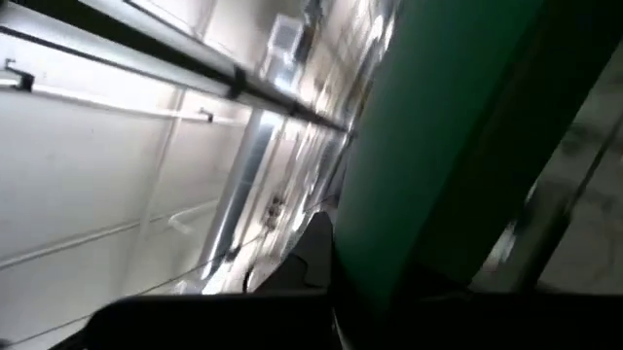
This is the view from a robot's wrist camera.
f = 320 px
**Question:** the depth at pixel (5,104)? Tell me briefly.
**Answer:** The camera is 163.7cm from pixel (5,104).

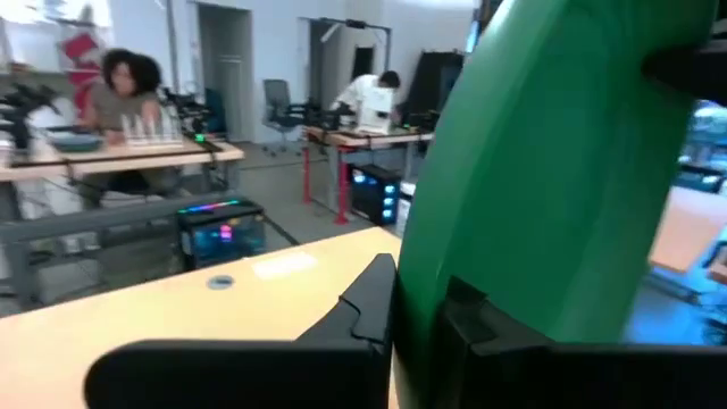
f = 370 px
**Question:** the depth at pixel (423,89)? Tell me briefly.
**Answer:** The camera is 411.2cm from pixel (423,89).

